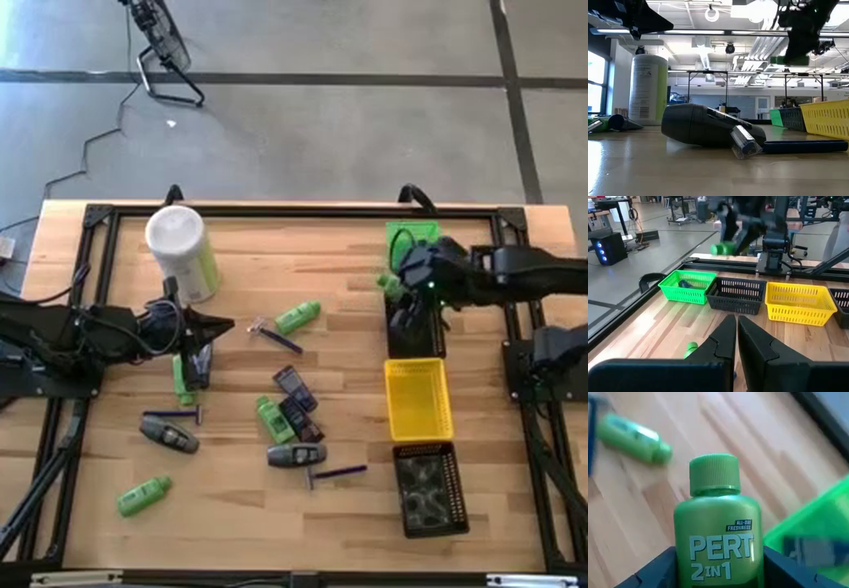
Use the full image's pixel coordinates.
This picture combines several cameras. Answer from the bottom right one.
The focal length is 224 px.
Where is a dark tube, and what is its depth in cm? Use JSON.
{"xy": [828, 551], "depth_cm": 26.2}
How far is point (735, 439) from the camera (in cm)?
31.7
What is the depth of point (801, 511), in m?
0.235
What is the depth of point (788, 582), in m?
0.074
